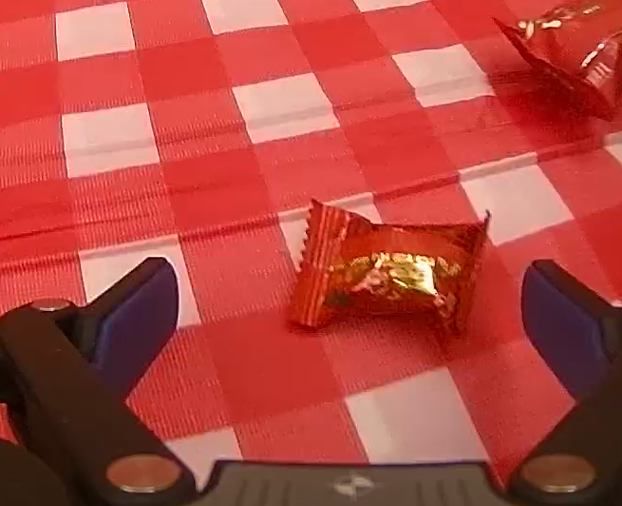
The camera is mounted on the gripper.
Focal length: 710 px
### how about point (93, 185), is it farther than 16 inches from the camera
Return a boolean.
false

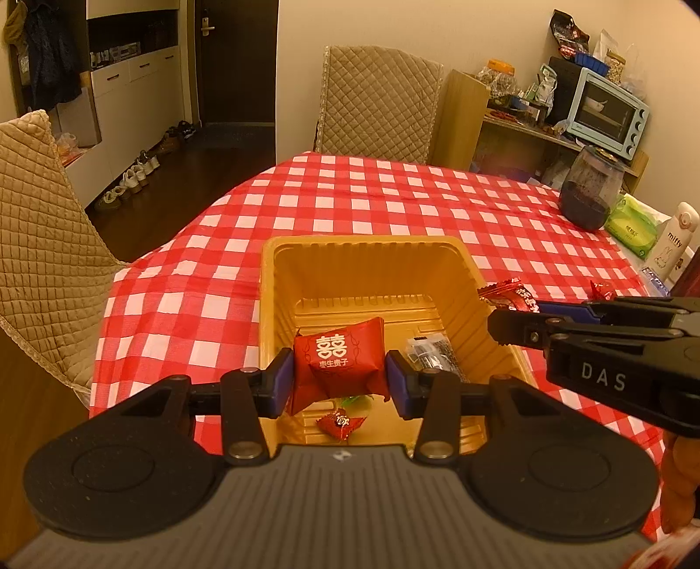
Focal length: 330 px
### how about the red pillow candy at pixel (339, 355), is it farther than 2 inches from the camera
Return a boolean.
true

